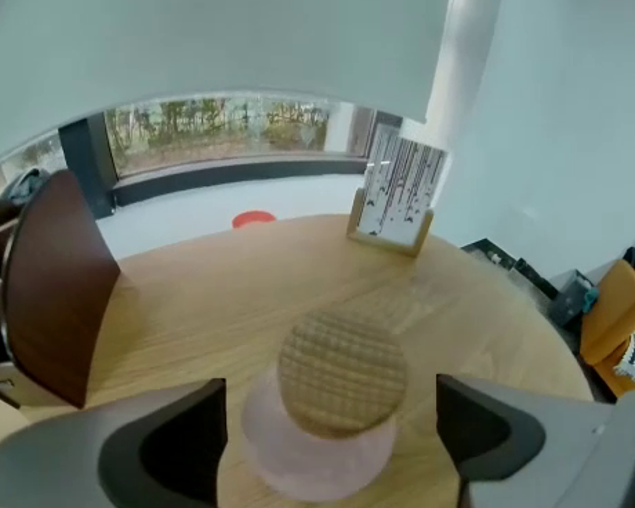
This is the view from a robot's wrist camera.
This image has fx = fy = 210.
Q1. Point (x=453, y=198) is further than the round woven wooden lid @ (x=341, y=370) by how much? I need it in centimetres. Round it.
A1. 65 cm.

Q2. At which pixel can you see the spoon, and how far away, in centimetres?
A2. No spoon in view, so I can't say.

